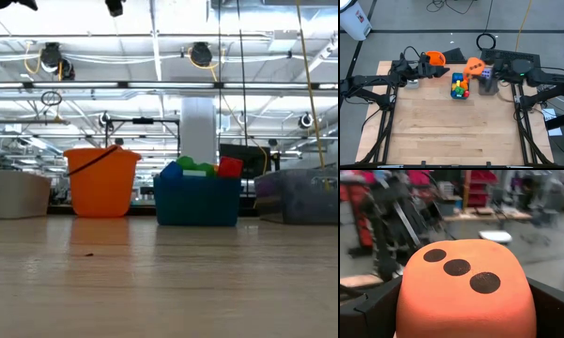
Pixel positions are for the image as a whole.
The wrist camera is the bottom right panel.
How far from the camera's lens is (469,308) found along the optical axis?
2.61 inches

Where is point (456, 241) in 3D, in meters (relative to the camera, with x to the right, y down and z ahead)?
(0.003, -0.008, 0.106)

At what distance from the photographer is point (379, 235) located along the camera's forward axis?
1.942 ft

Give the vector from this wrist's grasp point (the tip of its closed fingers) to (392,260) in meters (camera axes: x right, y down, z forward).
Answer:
(-0.262, 0.008, 0.527)

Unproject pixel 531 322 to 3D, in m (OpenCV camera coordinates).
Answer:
(0.036, 0.031, 0.070)

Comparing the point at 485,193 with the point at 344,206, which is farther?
the point at 485,193

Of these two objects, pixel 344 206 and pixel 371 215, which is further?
pixel 344 206

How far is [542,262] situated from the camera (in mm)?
2880

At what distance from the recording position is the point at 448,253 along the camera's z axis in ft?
0.32

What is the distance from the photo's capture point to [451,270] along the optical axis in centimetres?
8.4

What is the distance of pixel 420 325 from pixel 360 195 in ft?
8.58

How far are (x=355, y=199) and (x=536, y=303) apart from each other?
2652 mm

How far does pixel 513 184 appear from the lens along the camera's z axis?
4.85m

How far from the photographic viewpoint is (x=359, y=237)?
92.87 inches

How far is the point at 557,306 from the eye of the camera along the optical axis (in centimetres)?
7.0

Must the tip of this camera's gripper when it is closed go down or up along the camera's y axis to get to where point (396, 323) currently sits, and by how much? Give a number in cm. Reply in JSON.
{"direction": "down", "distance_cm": 1.8}

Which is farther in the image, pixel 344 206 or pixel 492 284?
pixel 344 206

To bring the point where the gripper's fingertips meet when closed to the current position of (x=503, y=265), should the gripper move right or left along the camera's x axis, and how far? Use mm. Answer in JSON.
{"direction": "right", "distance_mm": 24}

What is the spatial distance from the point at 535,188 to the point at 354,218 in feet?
16.79

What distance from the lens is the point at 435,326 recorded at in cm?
6.4

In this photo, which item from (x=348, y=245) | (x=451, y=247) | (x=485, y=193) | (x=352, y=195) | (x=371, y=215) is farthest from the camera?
(x=485, y=193)

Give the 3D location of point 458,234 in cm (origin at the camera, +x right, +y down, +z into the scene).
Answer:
(16.8, -50.7, 388.8)

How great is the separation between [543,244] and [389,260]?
383.3 cm

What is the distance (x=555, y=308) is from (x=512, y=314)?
23 mm

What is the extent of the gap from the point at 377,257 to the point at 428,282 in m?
0.60

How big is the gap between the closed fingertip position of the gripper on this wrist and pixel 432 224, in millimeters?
205

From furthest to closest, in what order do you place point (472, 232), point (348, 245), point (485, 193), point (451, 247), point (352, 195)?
point (485, 193), point (472, 232), point (348, 245), point (352, 195), point (451, 247)
